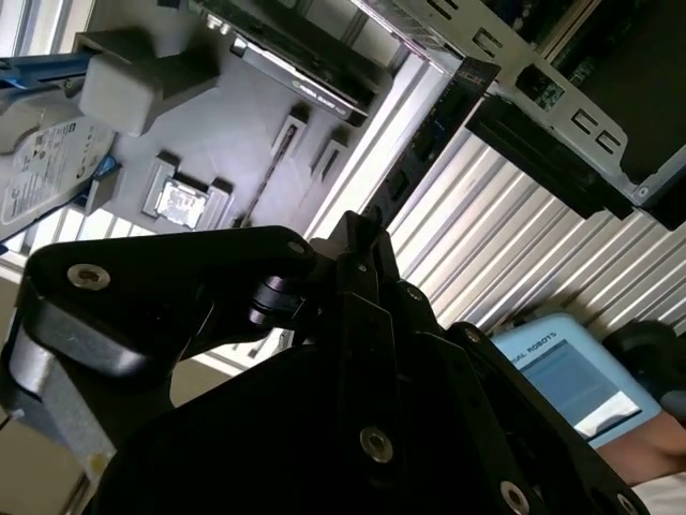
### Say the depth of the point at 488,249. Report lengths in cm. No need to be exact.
Approximately 39cm.

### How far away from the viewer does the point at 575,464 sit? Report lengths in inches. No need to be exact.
Approximately 3in.

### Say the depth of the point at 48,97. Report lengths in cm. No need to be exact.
Approximately 22cm.

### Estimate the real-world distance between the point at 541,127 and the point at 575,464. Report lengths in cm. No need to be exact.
Approximately 15cm.

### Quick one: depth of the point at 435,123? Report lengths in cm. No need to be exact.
Approximately 14cm.

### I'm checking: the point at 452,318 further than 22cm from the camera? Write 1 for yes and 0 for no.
1

